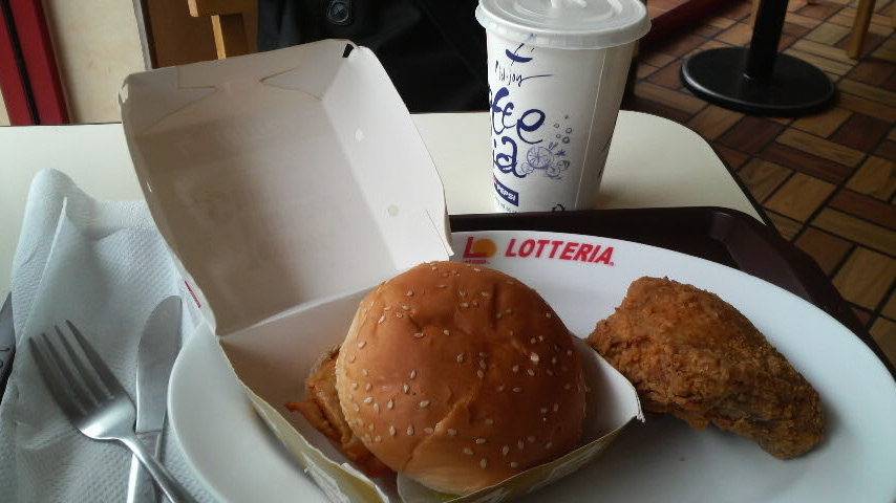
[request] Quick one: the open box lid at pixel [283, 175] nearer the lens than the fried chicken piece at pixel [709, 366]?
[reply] nope
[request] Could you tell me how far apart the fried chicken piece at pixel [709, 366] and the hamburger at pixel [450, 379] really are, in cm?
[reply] Somewhere around 10 cm.
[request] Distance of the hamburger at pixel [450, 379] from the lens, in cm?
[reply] I'd say 40 cm.
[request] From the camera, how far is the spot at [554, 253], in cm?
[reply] Maybe 51 cm.
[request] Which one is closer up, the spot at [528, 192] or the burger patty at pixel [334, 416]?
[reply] The burger patty at pixel [334, 416] is closer.
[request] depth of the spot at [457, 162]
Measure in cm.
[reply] Maybe 60 cm.
